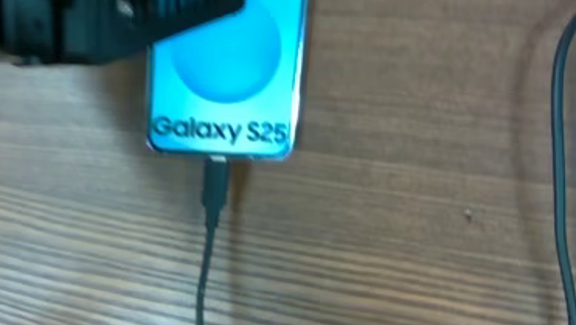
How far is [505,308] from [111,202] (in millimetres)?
208

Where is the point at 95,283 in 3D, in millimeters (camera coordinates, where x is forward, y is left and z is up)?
(288, 116, -73)

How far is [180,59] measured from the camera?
0.25 metres

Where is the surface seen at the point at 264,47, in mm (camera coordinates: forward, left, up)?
(242, 12, 55)

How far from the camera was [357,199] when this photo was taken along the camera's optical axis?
0.827ft

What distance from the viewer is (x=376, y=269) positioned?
256mm

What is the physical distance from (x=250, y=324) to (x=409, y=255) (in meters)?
0.09

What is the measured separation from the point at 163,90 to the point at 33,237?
13.0 cm

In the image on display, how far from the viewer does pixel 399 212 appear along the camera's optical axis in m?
0.25

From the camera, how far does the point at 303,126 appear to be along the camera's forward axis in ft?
0.83

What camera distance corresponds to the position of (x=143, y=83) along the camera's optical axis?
0.866ft

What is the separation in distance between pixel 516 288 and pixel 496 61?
10.3 centimetres

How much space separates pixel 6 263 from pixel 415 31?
0.895 feet

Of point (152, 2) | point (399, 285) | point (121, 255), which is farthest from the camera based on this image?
point (121, 255)

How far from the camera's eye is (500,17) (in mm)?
230

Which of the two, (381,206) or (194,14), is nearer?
(194,14)

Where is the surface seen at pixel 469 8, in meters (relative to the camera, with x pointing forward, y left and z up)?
(0.231, -0.077, 0.066)

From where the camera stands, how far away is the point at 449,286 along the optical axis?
250 mm

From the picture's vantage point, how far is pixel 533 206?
23.8 centimetres

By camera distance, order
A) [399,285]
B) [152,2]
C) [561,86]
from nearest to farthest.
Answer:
[152,2] → [561,86] → [399,285]

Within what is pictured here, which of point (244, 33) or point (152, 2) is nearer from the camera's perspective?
point (152, 2)

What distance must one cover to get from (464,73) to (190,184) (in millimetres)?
143

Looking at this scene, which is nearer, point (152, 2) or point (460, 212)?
point (152, 2)
